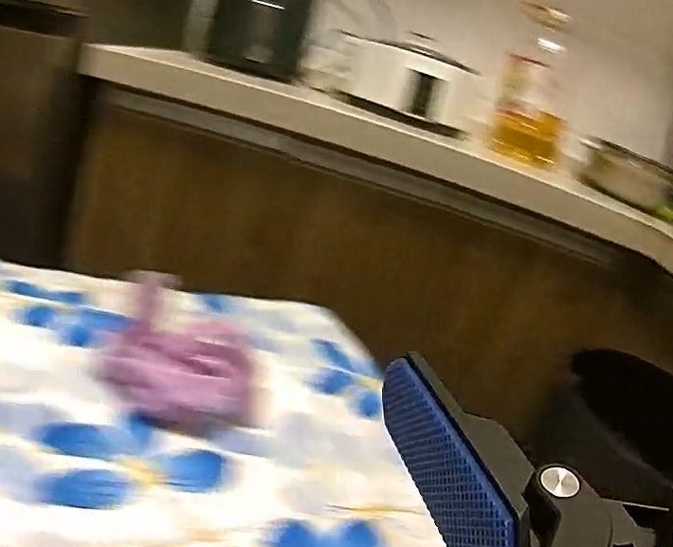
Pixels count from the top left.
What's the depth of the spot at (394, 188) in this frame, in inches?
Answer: approximately 34.1 inches
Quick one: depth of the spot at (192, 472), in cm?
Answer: approximately 27.7 centimetres
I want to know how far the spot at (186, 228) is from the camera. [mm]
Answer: approximately 892 millimetres
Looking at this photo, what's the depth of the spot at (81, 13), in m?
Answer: approximately 0.721 metres
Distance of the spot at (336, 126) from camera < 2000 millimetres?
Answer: yes
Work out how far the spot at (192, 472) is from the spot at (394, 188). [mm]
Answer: approximately 652 millimetres
